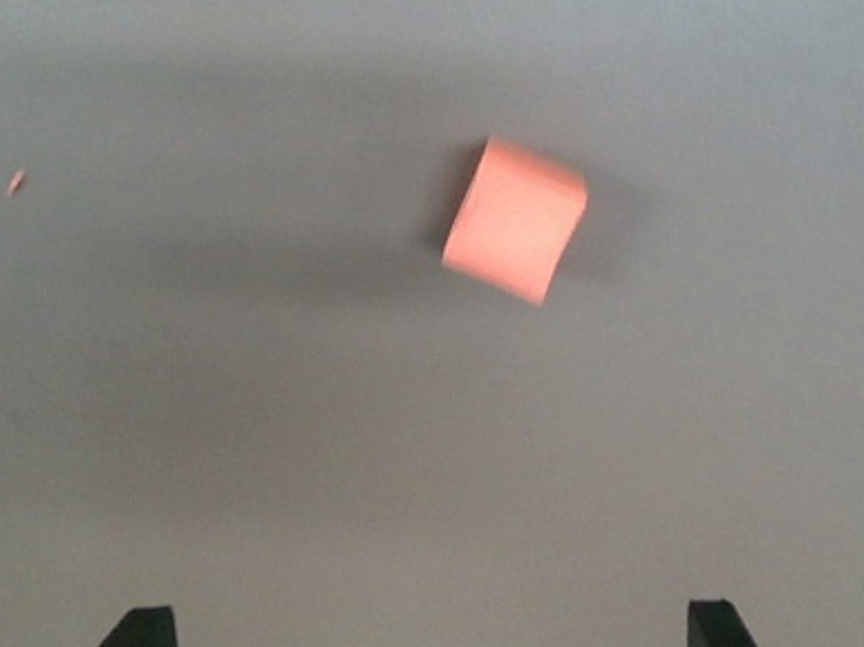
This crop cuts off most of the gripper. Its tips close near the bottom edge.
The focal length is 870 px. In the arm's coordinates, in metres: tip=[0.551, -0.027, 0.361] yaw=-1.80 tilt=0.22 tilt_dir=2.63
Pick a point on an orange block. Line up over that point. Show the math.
Orange block: pixel (515, 220)
Spot straight below the gripper: (501, 221)
Offset right in the image ≈ 0.008 m
Offset up in the image ≈ 0.001 m
Image right, in the arm's axes = (cos(yaw), sin(yaw)) = (cos(-1.80), sin(-1.80)) = (-0.227, -0.974)
Image up, in the arm's axes = (-sin(yaw), cos(yaw)) = (0.974, -0.227)
Move = offset right × image right + offset up × image up = 0.008 × (-0.227, -0.974) + 0.001 × (0.974, -0.227) = (-0.001, -0.008) m
Goal = tip + move = (0.551, -0.027) + (-0.001, -0.008) = (0.550, -0.035) m
Distance to move = √((-0.001)² + (-0.008)²) = 0.008 m
Lined up before moving (within 0.02 m)? 0.008 < 0.02, so yes
